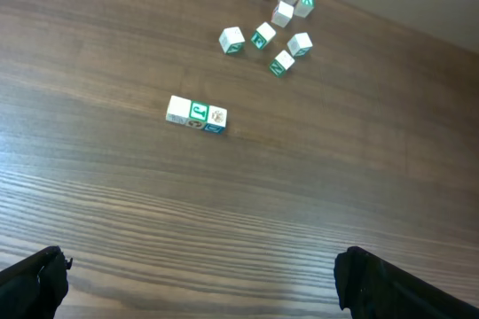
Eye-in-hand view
width of the pale cube located at (232,40) in scene	0.041 m.
